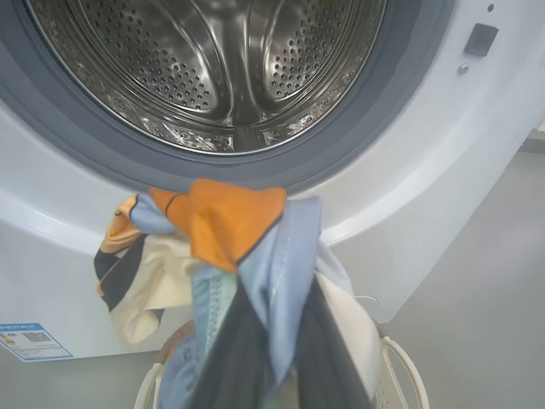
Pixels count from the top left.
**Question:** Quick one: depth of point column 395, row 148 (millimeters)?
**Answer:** It's 268 millimeters away.

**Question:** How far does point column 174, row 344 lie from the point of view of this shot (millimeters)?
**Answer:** Around 315 millimeters.

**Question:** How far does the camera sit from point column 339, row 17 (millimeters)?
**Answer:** Close to 485 millimeters.

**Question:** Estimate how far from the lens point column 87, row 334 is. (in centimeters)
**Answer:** The depth is 36 centimeters.

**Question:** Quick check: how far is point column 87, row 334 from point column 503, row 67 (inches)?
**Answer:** Close to 21 inches.

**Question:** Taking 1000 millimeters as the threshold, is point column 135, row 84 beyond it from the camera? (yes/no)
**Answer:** No

